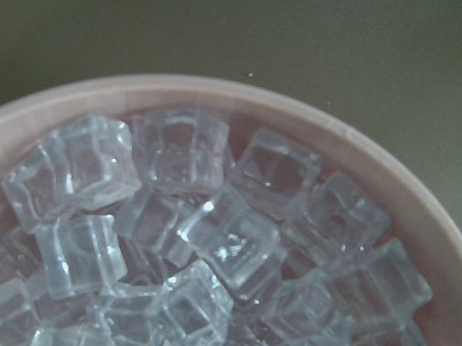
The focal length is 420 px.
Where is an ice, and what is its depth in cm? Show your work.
Location: (181, 142)
Endpoints: (134, 149), (224, 152)
Span in pixels = √((224 − 134)² + (152 − 149)²) = 90 px
Real span ≈ 2.9 cm
Depth = focal length × real span ÷ span in pixels = 420 × 2.9 ÷ 90 = 13.5 cm
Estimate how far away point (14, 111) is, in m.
0.104
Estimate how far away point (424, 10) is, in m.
0.193
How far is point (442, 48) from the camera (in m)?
0.197
